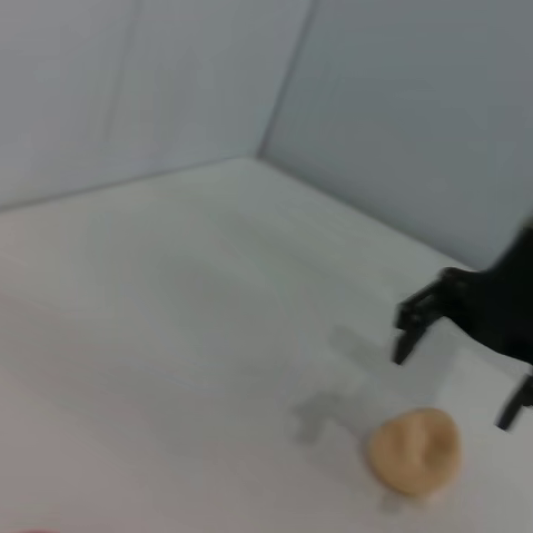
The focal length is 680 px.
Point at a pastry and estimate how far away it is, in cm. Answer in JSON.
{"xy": [415, 450], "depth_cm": 44.0}
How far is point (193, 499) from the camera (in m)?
0.384
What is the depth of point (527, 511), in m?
0.495
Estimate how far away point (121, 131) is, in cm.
67.3
